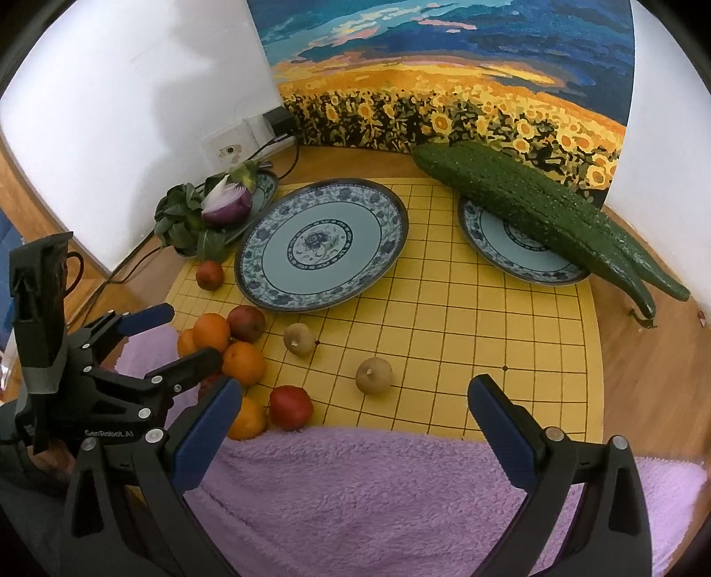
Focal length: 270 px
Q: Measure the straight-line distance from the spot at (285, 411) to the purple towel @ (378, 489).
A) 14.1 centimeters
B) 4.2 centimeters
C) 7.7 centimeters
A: C)
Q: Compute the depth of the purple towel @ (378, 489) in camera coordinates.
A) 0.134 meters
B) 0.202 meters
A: A)
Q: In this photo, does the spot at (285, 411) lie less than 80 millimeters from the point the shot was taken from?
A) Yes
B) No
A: B)
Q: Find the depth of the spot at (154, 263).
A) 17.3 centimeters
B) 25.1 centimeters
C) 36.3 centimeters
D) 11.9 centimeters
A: C)
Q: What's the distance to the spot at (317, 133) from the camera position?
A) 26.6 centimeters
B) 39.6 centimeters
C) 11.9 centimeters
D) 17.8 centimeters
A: B)
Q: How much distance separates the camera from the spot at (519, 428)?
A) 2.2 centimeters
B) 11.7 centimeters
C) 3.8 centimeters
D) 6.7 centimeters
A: D)
